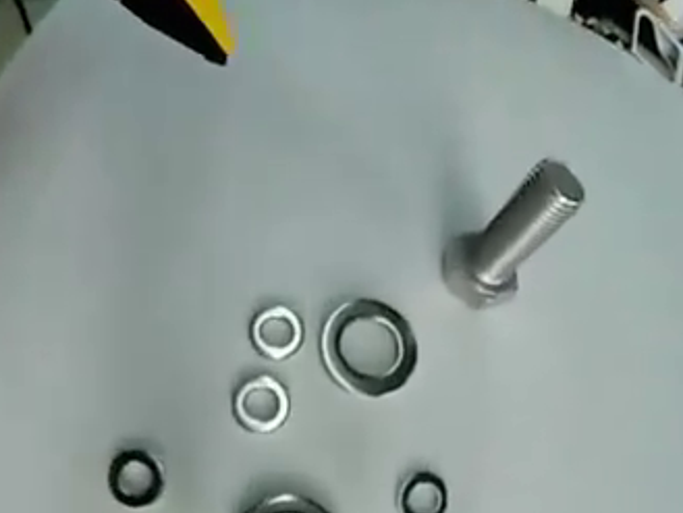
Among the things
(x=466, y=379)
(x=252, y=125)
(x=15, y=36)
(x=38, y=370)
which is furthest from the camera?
(x=15, y=36)

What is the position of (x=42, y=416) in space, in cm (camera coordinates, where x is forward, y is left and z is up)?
(11.4, 9.8, -5.0)

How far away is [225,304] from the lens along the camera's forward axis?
0.149 m

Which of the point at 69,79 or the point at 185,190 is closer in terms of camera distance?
the point at 185,190

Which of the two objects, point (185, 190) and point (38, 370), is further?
point (185, 190)

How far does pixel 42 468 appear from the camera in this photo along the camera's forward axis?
4.16 inches

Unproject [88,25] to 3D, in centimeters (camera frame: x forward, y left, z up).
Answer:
(23.5, 15.4, 16.9)

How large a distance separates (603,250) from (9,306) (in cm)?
28.2

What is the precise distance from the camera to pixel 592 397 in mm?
166

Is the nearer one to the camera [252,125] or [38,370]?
[38,370]

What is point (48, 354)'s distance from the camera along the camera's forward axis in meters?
0.126

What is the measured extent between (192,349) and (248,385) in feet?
0.074

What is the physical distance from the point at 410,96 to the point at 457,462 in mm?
185

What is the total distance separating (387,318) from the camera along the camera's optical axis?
0.159 metres

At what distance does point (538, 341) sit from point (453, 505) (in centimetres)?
7.8

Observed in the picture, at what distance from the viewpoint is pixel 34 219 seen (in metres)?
0.152

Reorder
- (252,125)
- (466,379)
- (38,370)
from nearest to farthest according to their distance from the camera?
(38,370), (466,379), (252,125)

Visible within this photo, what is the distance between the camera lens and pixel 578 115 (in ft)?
0.935

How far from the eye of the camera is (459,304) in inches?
6.72

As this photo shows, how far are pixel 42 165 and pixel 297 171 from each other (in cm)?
11.7

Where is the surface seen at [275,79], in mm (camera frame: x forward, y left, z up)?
(220, 30, 95)

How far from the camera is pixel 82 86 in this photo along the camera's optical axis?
0.655 feet

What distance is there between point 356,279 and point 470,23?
276 millimetres
